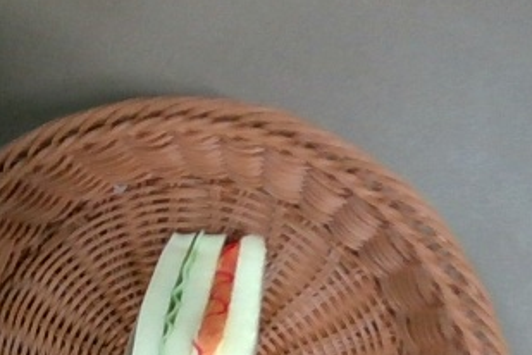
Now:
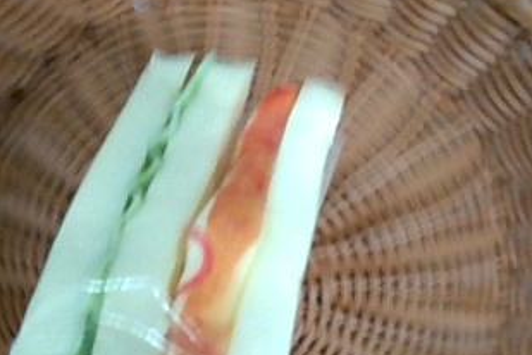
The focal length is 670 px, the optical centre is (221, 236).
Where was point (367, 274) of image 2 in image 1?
out of view
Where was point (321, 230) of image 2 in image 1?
[258, 353]
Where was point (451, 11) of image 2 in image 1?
[342, 202]
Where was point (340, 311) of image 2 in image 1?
out of view
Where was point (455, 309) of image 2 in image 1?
out of view
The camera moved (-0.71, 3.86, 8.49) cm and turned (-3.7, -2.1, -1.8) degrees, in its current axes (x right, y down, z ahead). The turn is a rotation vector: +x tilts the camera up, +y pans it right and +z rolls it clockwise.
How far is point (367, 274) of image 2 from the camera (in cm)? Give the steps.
Same point in image 1: out of view, so can't triangulate
Depth ≈ 25.6 cm
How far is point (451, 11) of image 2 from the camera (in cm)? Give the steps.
Same point in image 1: (342, 202)
Lens distortion: small
Corrected for the turn = (342, 202) rotated by (3.7, 2.1, 1.8) degrees = (370, 162)
Parallax in y = 162 − 11 = 151 px
Pixels from centre = 162 − 236 = -74 px
Depth = (focal length × move down − pixels from centre × move ahead) / parallax = (670 × 3.86 − (-74) × 8.49) / 151 = (2586.2 − (-628.26)) / 151 = 3214.46 / 151 = 21.3 cm
